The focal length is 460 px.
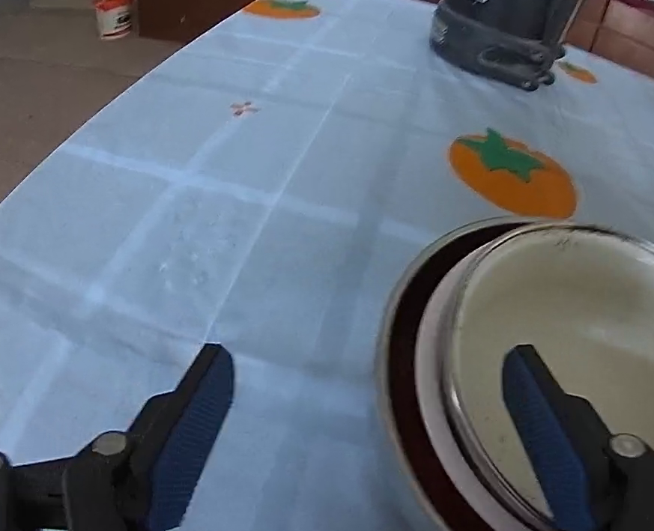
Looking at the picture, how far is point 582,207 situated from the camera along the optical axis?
25.8 cm

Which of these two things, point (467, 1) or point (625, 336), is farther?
point (467, 1)

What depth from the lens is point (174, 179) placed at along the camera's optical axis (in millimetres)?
239

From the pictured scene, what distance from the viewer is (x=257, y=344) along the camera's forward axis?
17.8cm

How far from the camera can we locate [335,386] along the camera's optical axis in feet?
0.552

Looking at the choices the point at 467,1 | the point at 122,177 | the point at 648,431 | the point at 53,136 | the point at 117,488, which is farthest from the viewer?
the point at 53,136

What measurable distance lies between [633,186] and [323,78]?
25.3 centimetres

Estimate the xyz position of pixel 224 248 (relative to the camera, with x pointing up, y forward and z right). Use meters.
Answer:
(0.008, 0.209, -0.047)

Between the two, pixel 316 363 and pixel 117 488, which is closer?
pixel 117 488

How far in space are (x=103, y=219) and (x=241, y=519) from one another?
157 mm

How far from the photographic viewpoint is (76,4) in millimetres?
2667

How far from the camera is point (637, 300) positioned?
139 millimetres

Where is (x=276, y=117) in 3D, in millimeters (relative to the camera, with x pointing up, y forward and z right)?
(96, 290, -34)

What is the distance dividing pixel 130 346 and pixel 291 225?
96mm

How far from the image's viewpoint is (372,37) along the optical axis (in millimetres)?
410

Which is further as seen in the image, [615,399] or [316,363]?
[316,363]

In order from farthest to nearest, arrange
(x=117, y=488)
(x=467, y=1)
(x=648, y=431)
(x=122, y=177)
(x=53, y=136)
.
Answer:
(x=53, y=136), (x=467, y=1), (x=122, y=177), (x=648, y=431), (x=117, y=488)

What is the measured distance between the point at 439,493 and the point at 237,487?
0.254 feet

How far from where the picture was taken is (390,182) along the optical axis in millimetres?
253

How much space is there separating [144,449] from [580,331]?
143 mm

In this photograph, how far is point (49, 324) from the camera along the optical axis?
0.559ft

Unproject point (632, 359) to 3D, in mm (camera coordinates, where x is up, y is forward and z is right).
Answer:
(-36, 137, 108)
